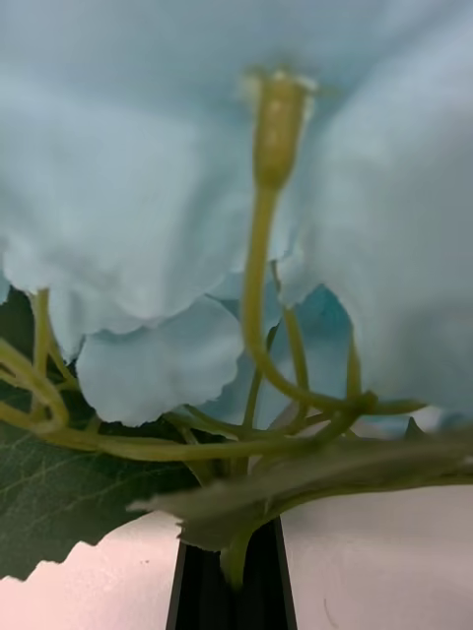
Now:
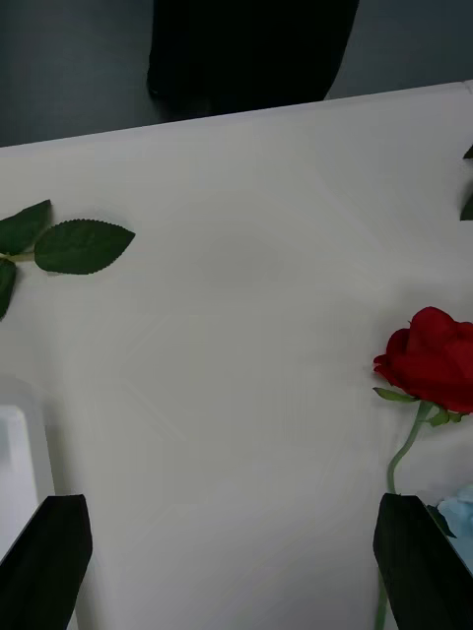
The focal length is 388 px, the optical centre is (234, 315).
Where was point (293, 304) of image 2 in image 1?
out of view
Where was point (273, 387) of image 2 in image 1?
out of view
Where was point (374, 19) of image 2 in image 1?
out of view
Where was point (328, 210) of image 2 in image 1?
out of view
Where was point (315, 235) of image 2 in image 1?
out of view
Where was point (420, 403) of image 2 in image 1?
out of view
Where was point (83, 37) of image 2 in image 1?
out of view
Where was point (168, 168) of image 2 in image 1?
out of view
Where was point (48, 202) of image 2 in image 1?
out of view
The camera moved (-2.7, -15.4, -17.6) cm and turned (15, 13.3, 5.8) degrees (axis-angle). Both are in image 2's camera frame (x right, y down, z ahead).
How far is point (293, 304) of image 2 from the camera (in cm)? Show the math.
Match in image 1: out of view, so can't triangulate
Depth ≈ 31.9 cm
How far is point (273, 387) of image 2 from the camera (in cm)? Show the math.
Match in image 1: out of view, so can't triangulate
Depth ≈ 30.5 cm
